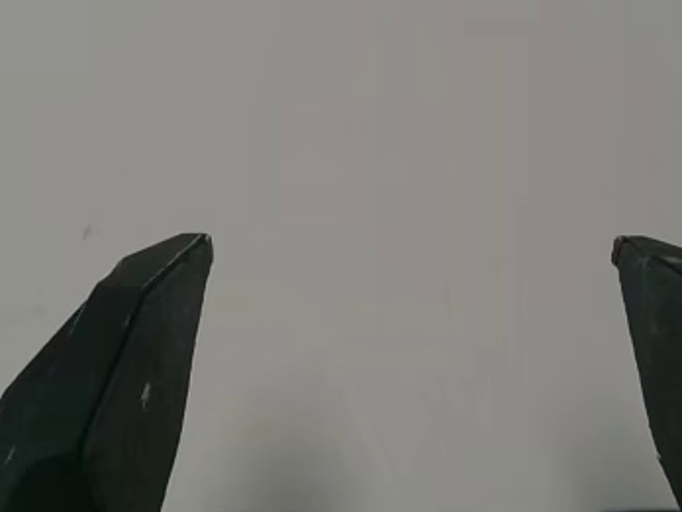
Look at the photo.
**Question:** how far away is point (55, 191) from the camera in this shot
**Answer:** 199 mm

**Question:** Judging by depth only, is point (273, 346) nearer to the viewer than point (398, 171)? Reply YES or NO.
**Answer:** YES

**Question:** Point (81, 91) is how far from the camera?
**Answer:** 215 mm

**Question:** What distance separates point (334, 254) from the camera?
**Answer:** 205 mm

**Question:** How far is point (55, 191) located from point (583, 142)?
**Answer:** 156 mm

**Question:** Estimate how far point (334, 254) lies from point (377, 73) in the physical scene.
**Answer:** 65 mm

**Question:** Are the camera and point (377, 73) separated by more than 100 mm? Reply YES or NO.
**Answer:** YES

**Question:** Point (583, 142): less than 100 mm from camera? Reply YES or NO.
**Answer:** NO

